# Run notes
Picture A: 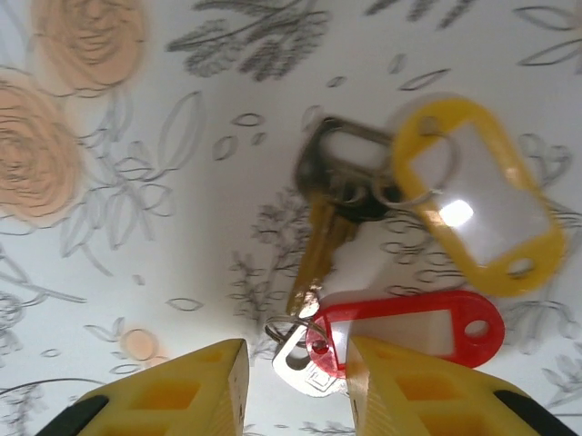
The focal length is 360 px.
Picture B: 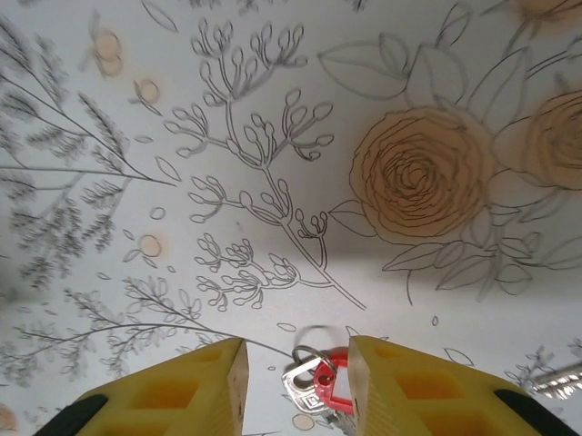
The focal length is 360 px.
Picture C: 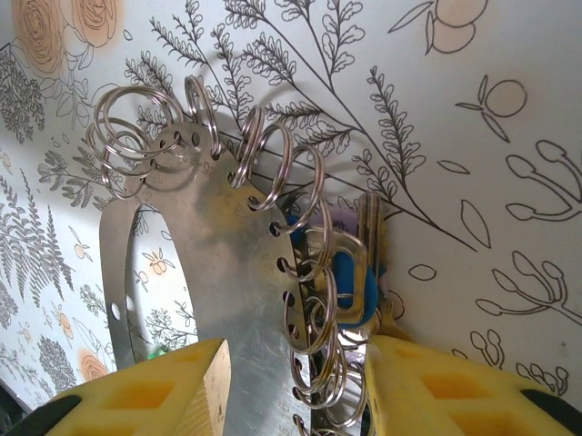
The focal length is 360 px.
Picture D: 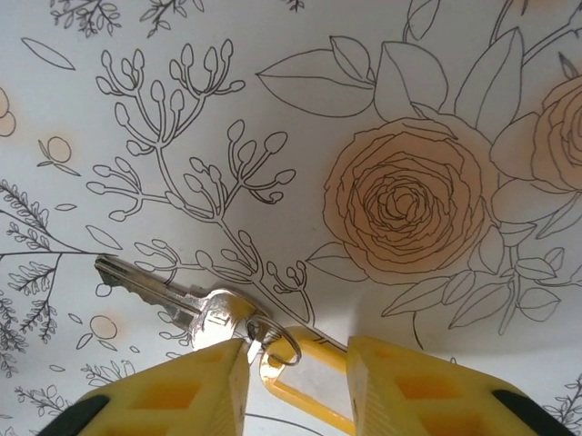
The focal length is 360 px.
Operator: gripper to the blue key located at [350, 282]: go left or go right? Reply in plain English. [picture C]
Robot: Looks like right.
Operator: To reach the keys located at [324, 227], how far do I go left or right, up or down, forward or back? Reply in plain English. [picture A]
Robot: The move is 0.01 metres to the right, 0.03 metres up and 0.01 metres forward.
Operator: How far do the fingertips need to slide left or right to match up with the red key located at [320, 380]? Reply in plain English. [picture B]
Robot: About 0.01 metres to the right.
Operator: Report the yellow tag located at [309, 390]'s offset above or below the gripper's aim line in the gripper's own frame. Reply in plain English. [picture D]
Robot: Should be 0.02 metres down.
